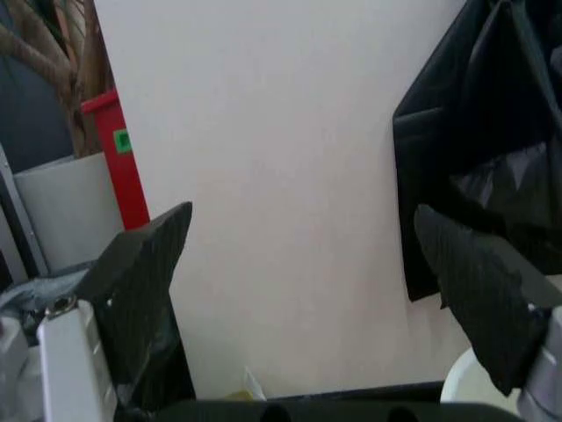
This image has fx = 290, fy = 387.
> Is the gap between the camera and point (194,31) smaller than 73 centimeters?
Yes
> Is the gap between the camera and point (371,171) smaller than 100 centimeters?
Yes
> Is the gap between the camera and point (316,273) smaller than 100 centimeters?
Yes
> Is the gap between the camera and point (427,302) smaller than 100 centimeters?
Yes
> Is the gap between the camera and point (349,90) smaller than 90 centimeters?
Yes
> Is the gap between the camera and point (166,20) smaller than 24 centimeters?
No
